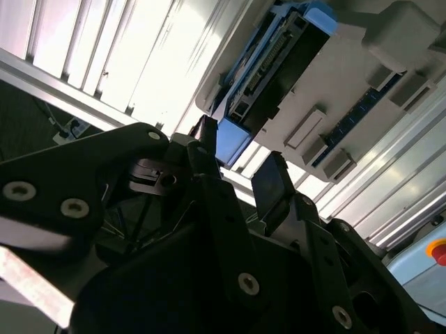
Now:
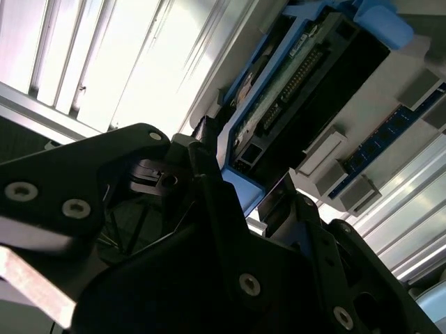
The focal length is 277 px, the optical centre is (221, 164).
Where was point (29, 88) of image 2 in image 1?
[61, 73]
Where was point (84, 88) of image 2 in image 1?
[107, 73]
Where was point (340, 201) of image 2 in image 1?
[322, 171]
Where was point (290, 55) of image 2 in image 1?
[270, 41]
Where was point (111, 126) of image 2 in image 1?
[128, 107]
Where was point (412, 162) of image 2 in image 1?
[384, 138]
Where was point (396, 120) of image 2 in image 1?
[367, 100]
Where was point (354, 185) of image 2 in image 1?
[334, 157]
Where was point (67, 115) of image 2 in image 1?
[92, 96]
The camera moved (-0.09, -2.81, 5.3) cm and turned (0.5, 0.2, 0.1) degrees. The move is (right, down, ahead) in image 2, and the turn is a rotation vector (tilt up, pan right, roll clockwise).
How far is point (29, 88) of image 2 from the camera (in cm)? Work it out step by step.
Same point in image 1: (61, 73)
Lens distortion: small
Corrected for the turn = (61, 73) rotated by (-0.5, -0.2, -0.1) degrees = (60, 76)
Shift in x = 60 - 29 = 31 px
Pixels from centre = 60 - 221 = -161 px
Depth = (focal length · move right - pixels from centre · move ahead) / shift = (277 · (-0.09) - (-161) · 5.3) / 31 = (-24.93 - (-853.3)) / 31 = 828.37 / 31 = 26.7 cm
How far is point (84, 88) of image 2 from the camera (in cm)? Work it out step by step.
Same point in image 1: (107, 73)
Lens distortion: small
Corrected for the turn = (107, 73) rotated by (-0.5, -0.2, -0.1) degrees = (106, 76)
Shift in x = 106 - 84 = 22 px
Pixels from centre = 106 - 221 = -115 px
Depth = (focal length · move right - pixels from centre · move ahead) / shift = (277 · (-0.09) - (-115) · 5.3) / 22 = (-24.93 - (-609.5)) / 22 = 584.57 / 22 = 26.6 cm
